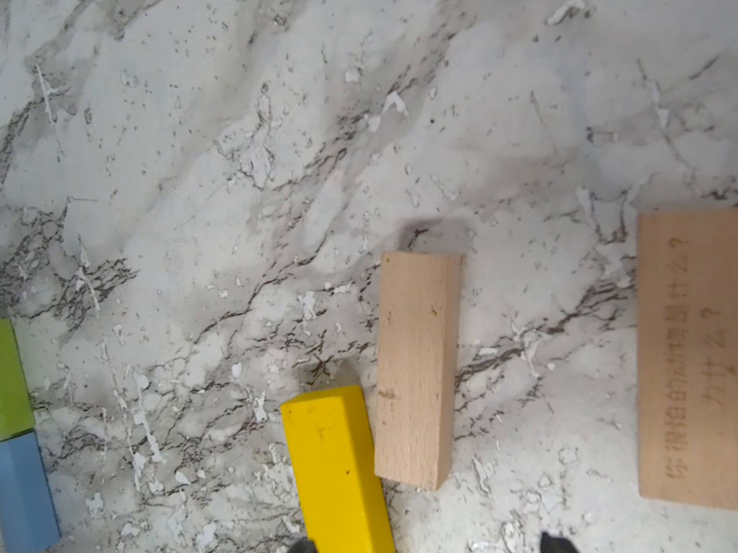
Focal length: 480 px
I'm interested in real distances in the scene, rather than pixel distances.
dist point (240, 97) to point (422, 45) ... 3 inches
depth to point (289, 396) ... 8 inches
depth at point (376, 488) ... 7 inches
